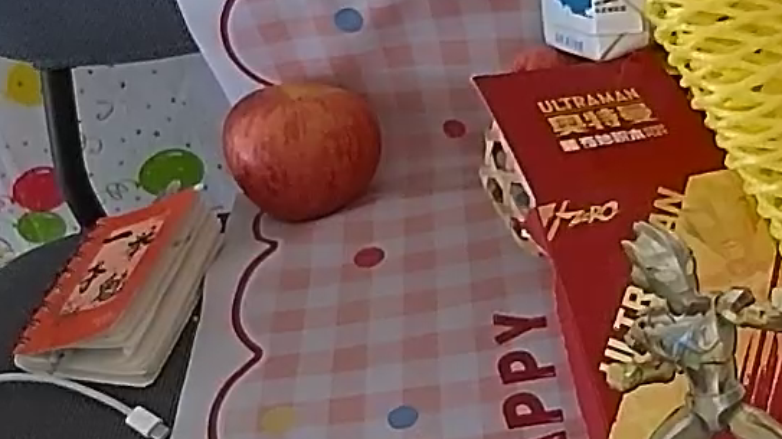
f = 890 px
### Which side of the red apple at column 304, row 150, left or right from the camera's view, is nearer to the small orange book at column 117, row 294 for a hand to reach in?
left

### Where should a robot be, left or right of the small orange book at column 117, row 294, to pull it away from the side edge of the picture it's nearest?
right

